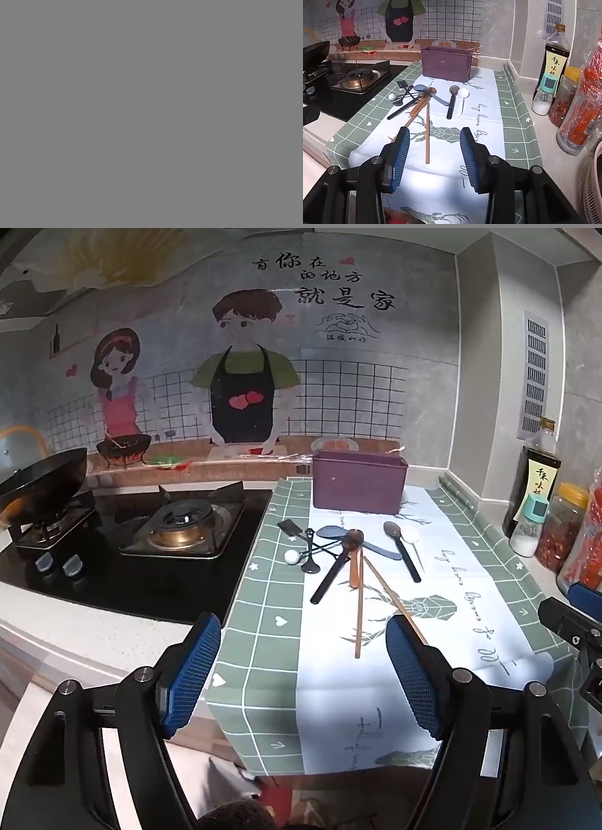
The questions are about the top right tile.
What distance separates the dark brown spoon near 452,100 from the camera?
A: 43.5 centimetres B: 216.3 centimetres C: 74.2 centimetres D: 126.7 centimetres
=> A
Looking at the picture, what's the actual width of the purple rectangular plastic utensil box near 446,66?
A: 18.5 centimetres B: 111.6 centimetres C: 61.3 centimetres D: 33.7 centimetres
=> A
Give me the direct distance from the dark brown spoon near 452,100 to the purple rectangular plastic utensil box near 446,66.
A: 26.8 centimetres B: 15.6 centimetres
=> B
